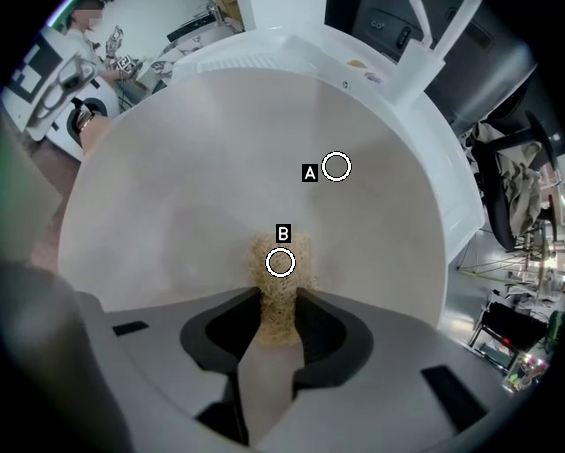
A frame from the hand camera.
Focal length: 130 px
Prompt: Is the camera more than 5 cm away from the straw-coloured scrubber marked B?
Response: yes

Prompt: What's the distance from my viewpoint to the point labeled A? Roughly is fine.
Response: 13 cm

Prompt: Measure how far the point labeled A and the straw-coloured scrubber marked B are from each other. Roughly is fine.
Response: 11 cm

